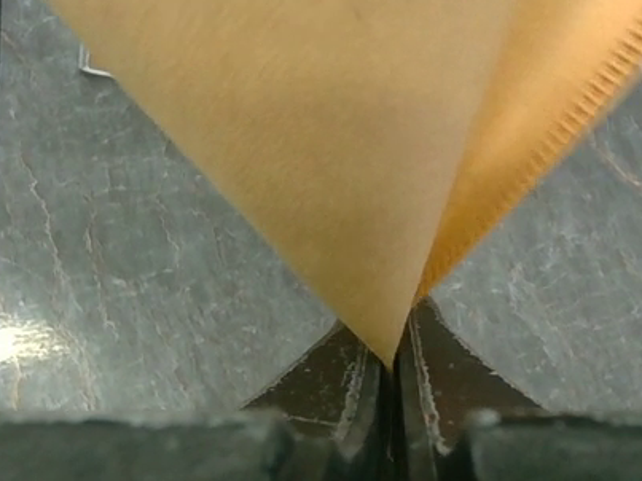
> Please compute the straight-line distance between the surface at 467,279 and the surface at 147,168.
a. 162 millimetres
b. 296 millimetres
b. 296 millimetres
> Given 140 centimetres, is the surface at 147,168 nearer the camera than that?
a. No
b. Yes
b. Yes
